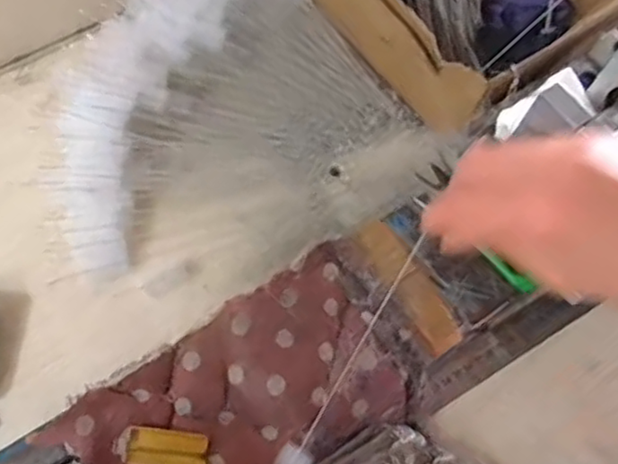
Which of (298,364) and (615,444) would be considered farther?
(615,444)

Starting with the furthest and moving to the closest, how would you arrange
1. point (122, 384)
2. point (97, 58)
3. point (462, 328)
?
1. point (97, 58)
2. point (462, 328)
3. point (122, 384)

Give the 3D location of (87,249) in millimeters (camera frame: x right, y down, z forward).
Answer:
(-170, 14, 498)

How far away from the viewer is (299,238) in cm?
55.3

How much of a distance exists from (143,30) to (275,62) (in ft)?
0.371

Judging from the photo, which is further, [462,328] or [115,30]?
[115,30]

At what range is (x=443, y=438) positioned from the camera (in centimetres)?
48.5

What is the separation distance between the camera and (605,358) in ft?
1.711

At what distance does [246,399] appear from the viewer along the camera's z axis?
418mm

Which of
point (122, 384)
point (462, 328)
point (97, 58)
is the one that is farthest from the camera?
point (97, 58)

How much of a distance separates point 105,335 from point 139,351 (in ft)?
0.095

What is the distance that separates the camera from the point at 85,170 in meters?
0.500

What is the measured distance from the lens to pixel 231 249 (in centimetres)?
52.8

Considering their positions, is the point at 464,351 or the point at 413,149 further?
the point at 413,149

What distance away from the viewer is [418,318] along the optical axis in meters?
0.470

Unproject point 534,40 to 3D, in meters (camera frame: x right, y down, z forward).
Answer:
(0.186, -0.160, 0.590)

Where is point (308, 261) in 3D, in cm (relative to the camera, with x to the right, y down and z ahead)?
(-0.2, 2.0, 46.1)

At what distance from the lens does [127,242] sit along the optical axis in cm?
50.8

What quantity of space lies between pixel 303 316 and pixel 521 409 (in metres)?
0.183

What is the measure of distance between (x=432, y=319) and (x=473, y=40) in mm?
254

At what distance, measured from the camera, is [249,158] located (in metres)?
0.552

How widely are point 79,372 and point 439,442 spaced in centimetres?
26.6

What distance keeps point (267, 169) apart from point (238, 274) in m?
0.093
